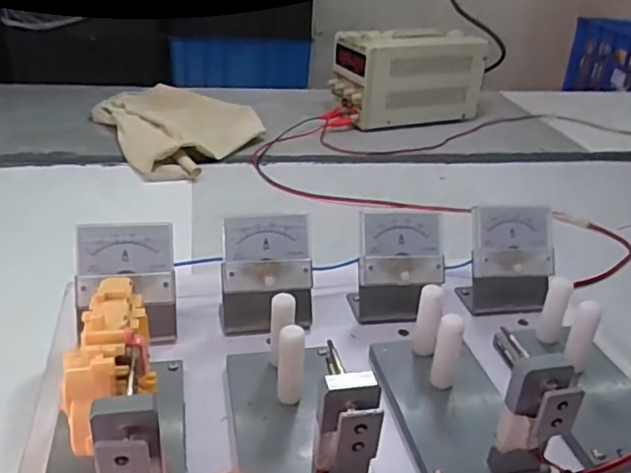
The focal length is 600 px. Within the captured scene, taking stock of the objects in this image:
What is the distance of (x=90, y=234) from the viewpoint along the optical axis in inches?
15.64

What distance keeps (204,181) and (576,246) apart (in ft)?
1.682

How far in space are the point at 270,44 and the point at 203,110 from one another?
1.263 meters

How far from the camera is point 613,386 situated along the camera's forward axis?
0.396 m

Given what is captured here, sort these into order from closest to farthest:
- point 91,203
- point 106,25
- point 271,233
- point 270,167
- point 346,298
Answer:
point 271,233, point 346,298, point 91,203, point 270,167, point 106,25

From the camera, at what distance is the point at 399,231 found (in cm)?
45.4

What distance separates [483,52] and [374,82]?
0.241 m

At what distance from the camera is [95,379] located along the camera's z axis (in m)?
0.273

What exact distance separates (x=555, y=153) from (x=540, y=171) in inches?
8.53

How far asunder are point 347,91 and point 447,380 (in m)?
0.786

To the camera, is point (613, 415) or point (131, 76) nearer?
point (613, 415)

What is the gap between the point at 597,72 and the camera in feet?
6.665

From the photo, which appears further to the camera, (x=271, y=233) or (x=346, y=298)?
(x=346, y=298)

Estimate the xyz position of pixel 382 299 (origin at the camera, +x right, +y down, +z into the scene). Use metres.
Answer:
(0.050, 0.047, 0.447)

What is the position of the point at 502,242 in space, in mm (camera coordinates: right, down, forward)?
(147, 5, 470)

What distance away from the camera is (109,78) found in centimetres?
214.3

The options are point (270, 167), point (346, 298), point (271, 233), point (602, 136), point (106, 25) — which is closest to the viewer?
point (271, 233)

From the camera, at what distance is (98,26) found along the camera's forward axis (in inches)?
80.38

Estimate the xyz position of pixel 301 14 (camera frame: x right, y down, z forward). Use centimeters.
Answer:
(-5.1, -82.3, 221.1)

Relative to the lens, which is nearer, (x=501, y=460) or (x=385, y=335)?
(x=501, y=460)

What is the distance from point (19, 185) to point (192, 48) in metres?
1.488

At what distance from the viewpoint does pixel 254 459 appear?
12.80 inches

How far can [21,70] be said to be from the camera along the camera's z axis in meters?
2.012
